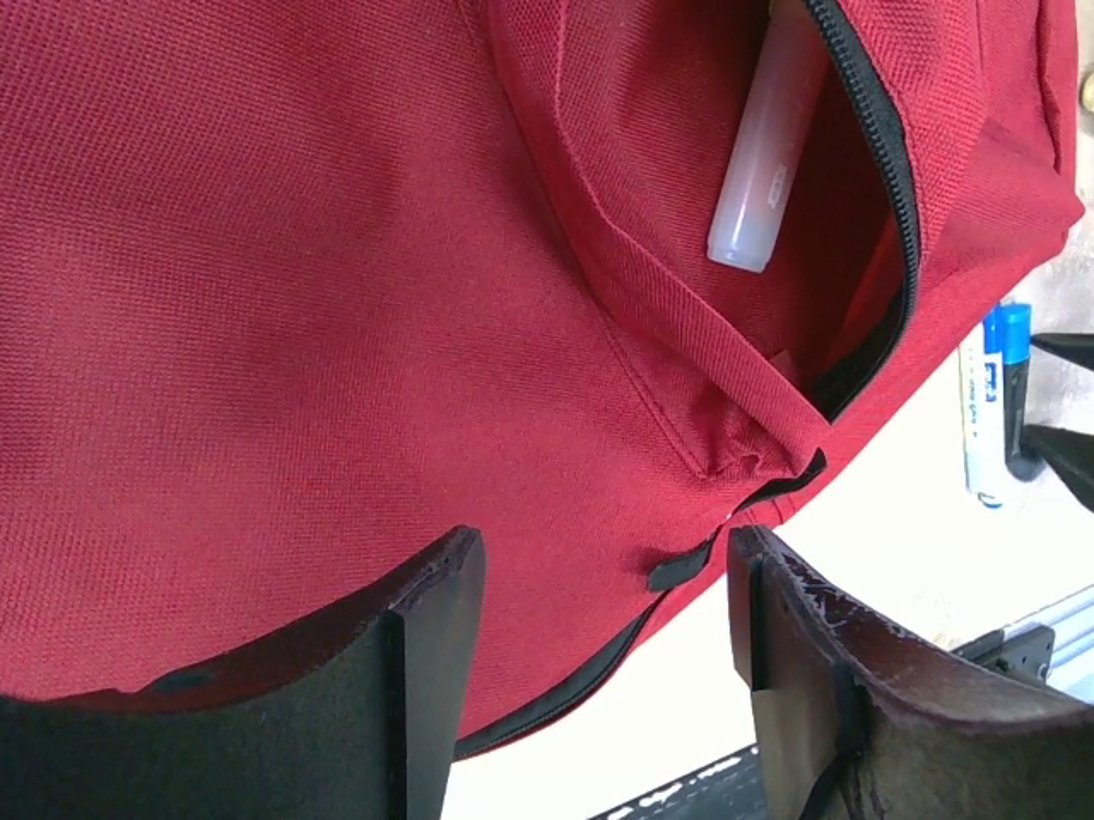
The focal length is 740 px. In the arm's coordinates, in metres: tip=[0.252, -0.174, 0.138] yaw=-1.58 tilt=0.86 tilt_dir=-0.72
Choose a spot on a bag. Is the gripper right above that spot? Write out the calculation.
Bag: at (332, 315)
Spot straight below the gripper: (453, 455)
Error right in the image ≈ -0.029 m
Error up in the image ≈ 0.042 m
Image right, in the arm's axes = (cos(yaw), sin(yaw)) = (cos(-1.58), sin(-1.58)) = (-0.009, -1.000)
Image up, in the arm's axes = (-sin(yaw), cos(yaw)) = (1.000, -0.009)
Move = error right × image right + error up × image up = -0.029 × (-0.009, -1.000) + 0.042 × (1.000, -0.009) = (0.042, 0.029) m
New position = tip + move = (0.252, -0.174) + (0.042, 0.029) = (0.294, -0.145) m
Length of the move = √(0.042² + 0.029²) = 0.051 m
Lined up (within 0.02 m)? 0.051 ≥ 0.02, so no
